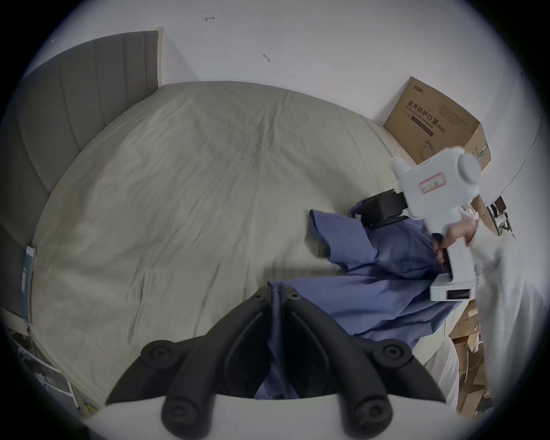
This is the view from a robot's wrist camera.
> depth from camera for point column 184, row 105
~37.6 cm
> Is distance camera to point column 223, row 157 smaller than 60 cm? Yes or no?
yes
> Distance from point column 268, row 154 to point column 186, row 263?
~24.2 cm
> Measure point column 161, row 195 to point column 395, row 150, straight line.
~89.9 cm
